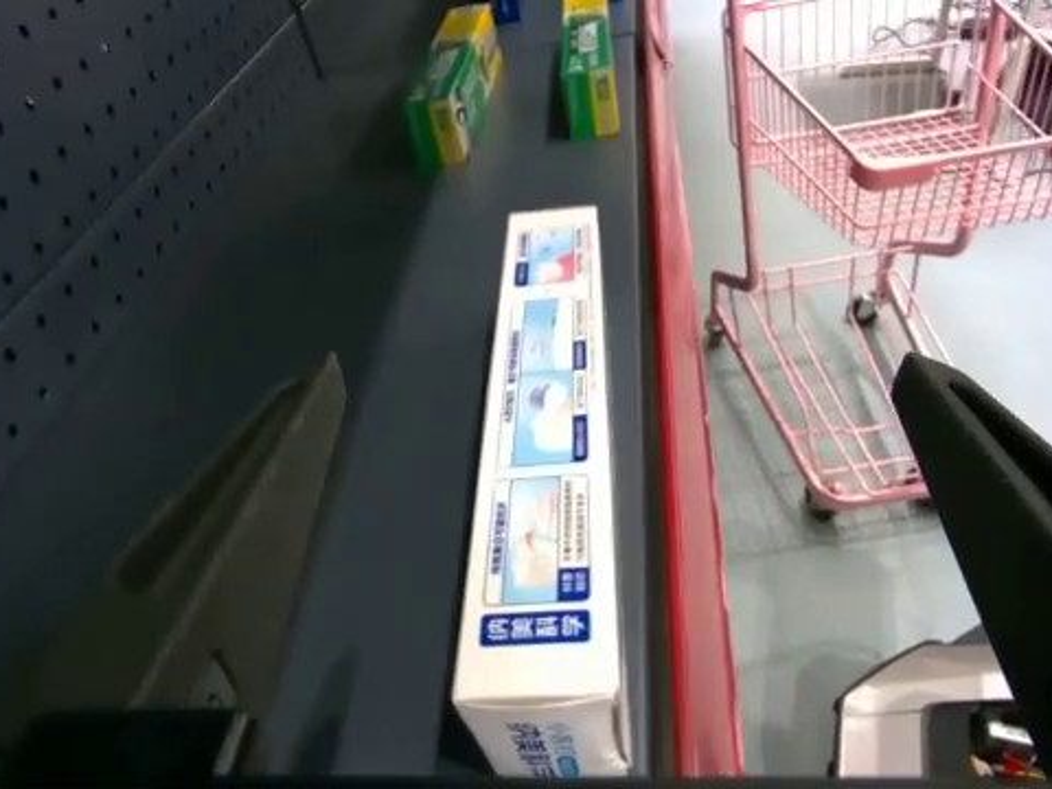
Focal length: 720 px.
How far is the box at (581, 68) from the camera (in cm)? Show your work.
Actual size ≈ 3.7 cm
Edge pixels: (559, 71), (611, 66)
Size in pixels = √((611 − 559)² + (71 − 66)²) = 52 px
Distance from the camera = focal length × actual size / size in pixels = 720 × 3.7 / 52 = 51.2 cm
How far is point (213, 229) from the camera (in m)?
0.489
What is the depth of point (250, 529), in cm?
8.9
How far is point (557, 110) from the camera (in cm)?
56.3
